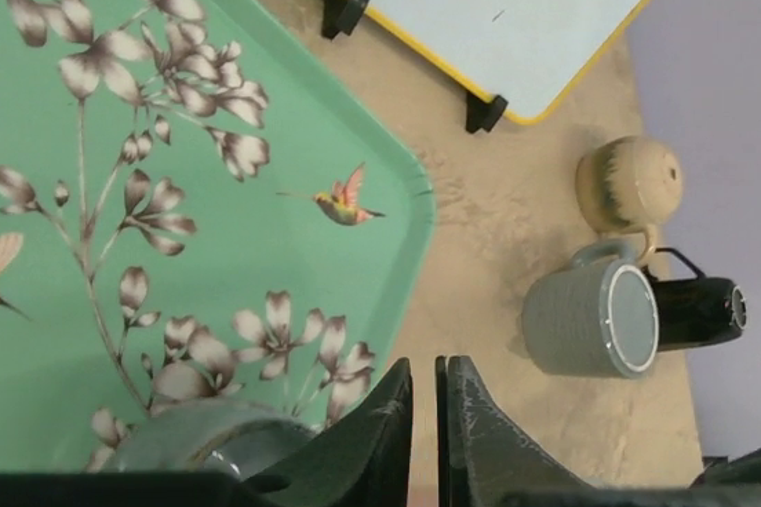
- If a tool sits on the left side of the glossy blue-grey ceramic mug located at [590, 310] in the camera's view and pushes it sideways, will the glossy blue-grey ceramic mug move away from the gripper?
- Yes
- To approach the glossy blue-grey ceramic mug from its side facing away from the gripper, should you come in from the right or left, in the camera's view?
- Right
